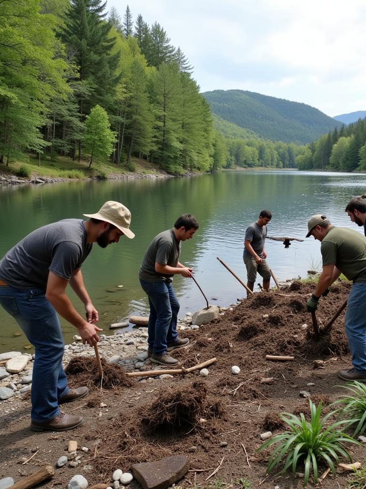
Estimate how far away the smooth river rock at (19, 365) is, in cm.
560.5
